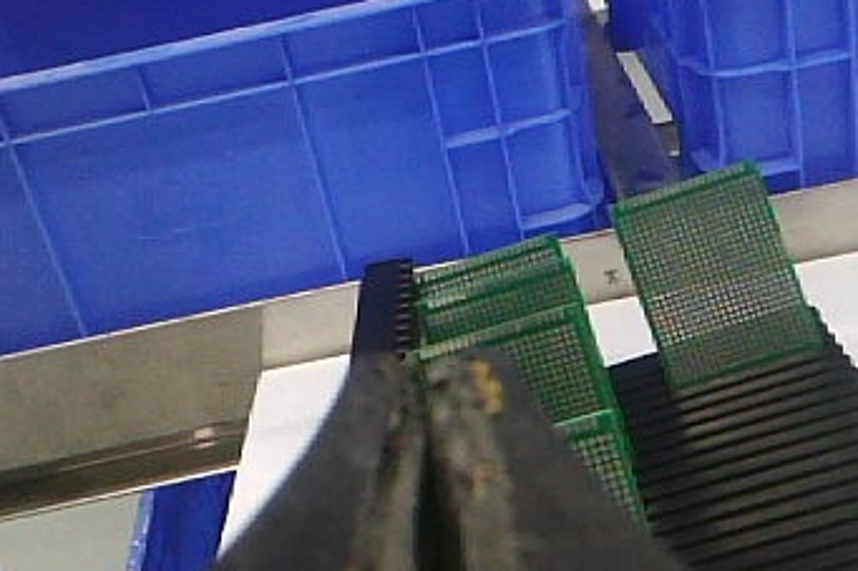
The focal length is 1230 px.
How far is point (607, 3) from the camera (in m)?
0.857
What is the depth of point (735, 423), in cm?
43.8
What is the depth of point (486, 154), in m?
0.604
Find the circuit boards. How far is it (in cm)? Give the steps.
Position in the image: (715, 270)
Opposite edges: (685, 181), (748, 365)
Size in pixels = sqrt((748 - 685)^2 + (365 - 181)^2) = 194 px
Real size ≈ 7.3 cm
Distance = focal length * real size / size in pixels = 1230 * 7.3 / 194 = 46.3 cm
